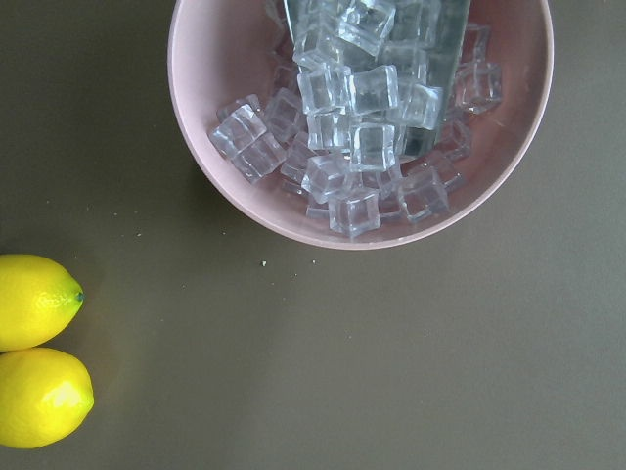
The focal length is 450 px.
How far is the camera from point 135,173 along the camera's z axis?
0.347 m

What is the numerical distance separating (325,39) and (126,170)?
190 mm

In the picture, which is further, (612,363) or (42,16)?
(42,16)

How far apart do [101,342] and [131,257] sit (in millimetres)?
71

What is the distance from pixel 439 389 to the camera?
1.093 ft

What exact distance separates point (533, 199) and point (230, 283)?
23.0 centimetres

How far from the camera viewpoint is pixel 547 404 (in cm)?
32.7

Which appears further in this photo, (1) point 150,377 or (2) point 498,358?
(1) point 150,377

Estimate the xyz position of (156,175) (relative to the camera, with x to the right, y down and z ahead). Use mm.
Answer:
(-121, -44, 345)

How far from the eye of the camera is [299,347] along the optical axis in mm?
340

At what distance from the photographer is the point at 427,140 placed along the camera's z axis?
0.817 feet

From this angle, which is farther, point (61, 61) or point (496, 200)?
point (61, 61)

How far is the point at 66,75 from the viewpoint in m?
0.349

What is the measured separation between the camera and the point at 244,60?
0.299 metres

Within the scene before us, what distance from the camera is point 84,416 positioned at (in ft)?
1.054

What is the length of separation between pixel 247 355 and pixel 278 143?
16.3 centimetres

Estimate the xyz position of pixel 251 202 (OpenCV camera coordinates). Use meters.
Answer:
(-0.036, -0.018, 0.259)

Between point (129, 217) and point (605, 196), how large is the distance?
1.149ft

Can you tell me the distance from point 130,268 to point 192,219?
6.2cm

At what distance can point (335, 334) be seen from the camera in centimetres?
33.8

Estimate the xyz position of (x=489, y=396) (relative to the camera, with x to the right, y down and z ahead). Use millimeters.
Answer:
(128, 119, 330)
